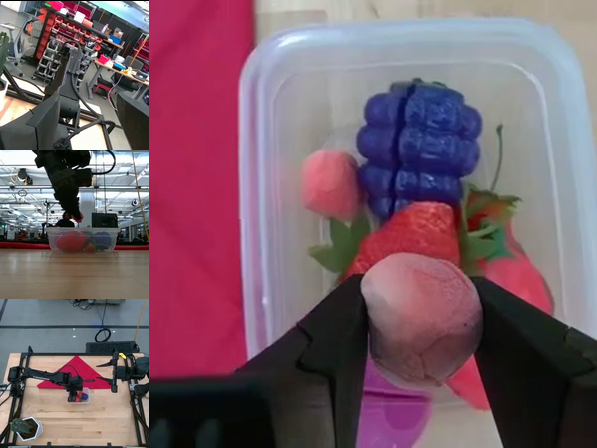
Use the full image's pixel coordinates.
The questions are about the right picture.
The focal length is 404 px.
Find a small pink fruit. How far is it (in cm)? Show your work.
Pixel: (331, 183)
Endpoints: (330, 150), (330, 216)
Span in pixels = 216 - 150 = 66 px
Physical span ≈ 2.7 cm
Depth = focal length * physical span / span in pixels = 404 * 2.7 / 66 = 16.5 cm
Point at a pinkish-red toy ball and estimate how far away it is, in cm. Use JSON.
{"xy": [421, 316], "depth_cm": 8.5}
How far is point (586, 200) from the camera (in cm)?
14.1
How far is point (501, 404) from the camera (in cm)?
8.4
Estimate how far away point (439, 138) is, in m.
0.144
